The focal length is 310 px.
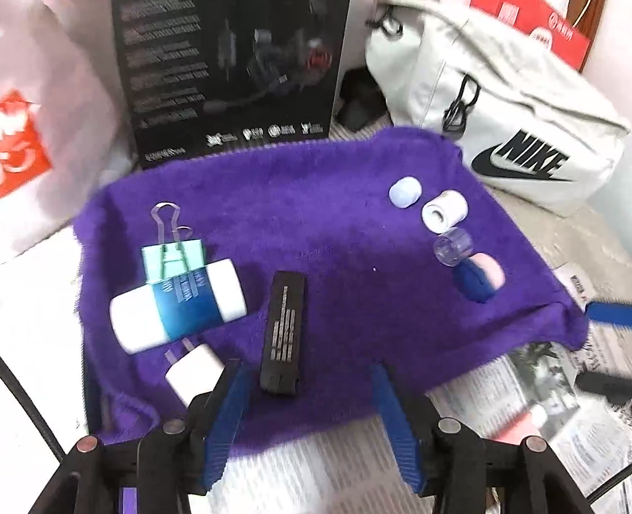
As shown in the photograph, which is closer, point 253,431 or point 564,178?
point 253,431

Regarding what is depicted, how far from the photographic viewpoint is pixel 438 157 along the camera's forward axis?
0.282 m

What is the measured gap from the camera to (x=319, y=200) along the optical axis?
0.257 metres

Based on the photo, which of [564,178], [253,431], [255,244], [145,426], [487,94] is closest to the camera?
[145,426]

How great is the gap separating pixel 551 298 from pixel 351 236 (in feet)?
0.555

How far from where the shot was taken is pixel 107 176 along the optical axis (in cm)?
24.3

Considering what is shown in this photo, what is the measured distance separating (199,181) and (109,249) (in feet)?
0.298

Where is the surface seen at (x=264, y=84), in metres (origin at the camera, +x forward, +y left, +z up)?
(0.259, 0.048, 0.167)

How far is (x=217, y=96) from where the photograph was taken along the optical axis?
0.822ft

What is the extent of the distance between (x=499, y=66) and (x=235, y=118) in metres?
0.280

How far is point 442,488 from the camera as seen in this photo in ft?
0.170

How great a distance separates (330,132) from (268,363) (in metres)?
0.290

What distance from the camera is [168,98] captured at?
231 millimetres

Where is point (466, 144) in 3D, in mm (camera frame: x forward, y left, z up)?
(283, -158, 123)

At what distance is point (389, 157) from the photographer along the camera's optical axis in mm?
280

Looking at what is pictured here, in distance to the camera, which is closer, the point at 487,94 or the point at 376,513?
the point at 376,513

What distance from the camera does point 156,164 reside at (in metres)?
0.276
